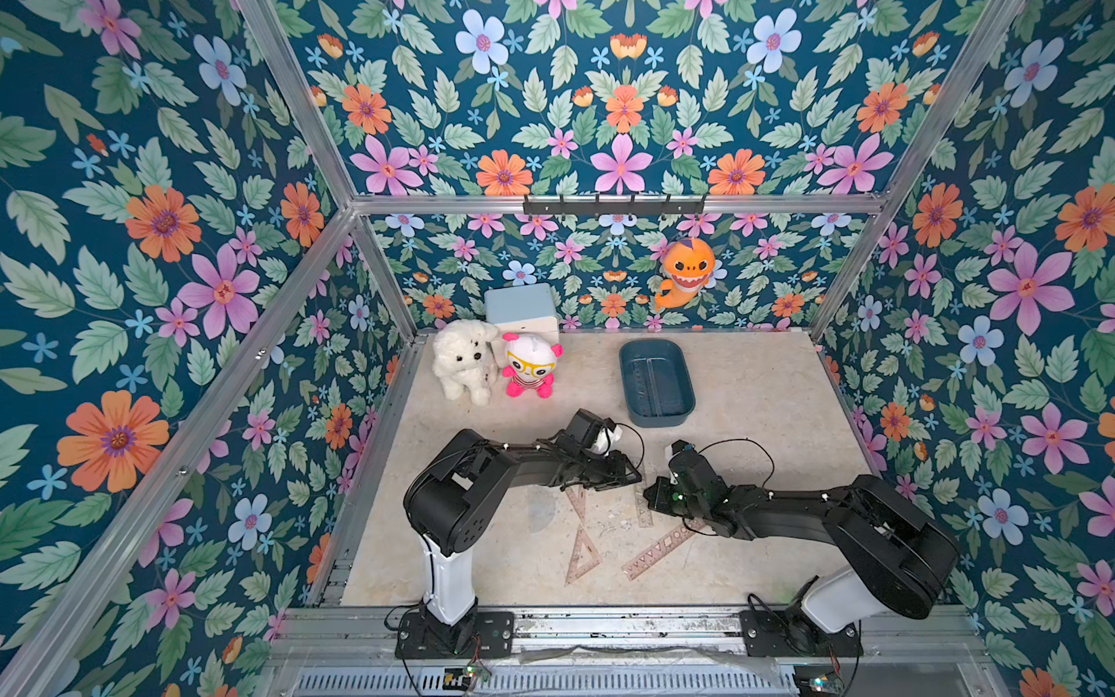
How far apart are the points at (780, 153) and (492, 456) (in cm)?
83.4
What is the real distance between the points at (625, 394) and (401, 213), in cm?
67.2
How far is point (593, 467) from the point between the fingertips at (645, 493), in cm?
16.4
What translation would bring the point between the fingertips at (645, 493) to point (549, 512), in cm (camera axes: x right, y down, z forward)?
-20.6, 3.5, -1.9
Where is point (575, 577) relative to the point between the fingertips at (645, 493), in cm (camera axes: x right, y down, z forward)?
-14.8, 13.3, -9.9
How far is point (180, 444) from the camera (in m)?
0.554
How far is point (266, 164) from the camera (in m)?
0.737
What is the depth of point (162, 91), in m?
0.566
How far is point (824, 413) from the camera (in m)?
1.063
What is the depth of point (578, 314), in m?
1.224
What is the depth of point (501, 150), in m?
0.875
